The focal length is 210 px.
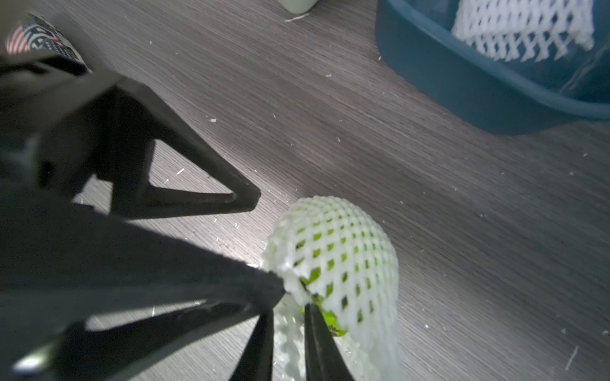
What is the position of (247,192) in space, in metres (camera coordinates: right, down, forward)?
(-0.026, 0.000, 0.119)

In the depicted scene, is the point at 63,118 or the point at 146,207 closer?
the point at 63,118

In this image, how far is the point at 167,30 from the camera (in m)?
0.23

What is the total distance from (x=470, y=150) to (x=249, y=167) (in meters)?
0.17

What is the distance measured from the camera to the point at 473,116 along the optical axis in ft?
0.45

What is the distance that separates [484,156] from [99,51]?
395mm

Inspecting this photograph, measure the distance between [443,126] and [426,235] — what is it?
0.08 meters

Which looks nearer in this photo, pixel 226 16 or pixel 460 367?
pixel 460 367

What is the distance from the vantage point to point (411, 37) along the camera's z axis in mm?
119

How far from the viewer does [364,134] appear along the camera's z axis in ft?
0.57

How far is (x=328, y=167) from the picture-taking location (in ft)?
0.59

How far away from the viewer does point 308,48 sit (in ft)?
0.62

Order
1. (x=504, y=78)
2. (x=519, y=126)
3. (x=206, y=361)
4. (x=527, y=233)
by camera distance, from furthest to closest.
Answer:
(x=206, y=361)
(x=527, y=233)
(x=519, y=126)
(x=504, y=78)

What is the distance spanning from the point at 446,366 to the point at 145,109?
0.764 ft

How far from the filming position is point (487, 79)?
0.10 m

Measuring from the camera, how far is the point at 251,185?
0.12 meters

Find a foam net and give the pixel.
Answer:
(350,244)

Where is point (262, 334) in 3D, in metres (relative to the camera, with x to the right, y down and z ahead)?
(-0.011, 0.046, 0.074)
